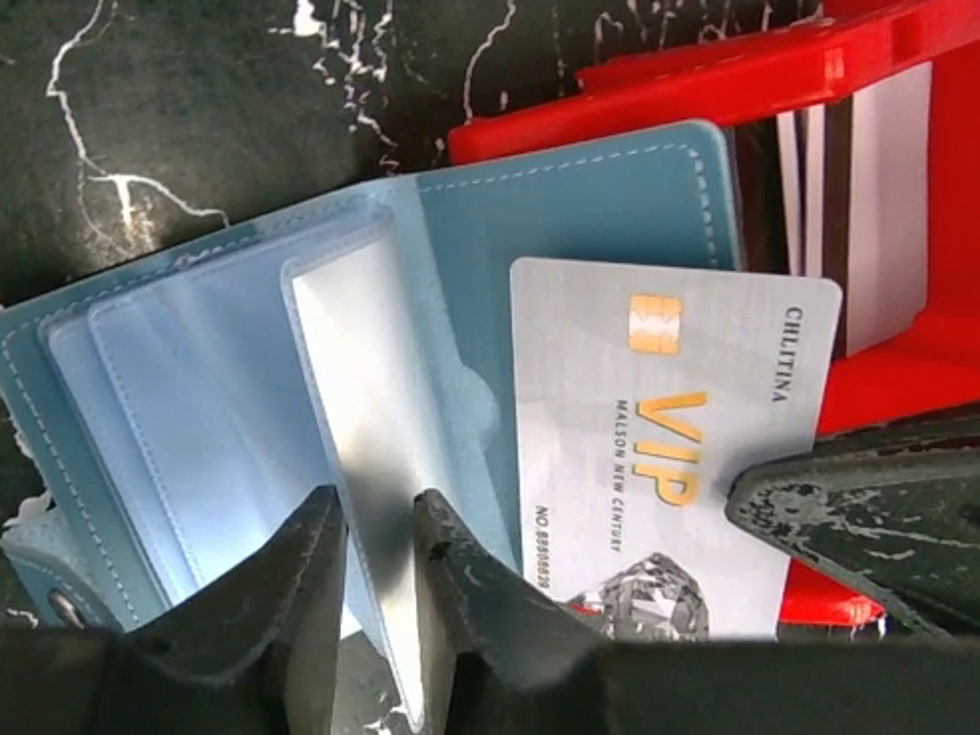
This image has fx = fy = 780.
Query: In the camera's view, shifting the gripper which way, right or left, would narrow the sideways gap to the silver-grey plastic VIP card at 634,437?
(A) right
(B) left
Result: A
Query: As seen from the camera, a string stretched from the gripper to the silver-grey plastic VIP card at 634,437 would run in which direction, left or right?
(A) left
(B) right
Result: B
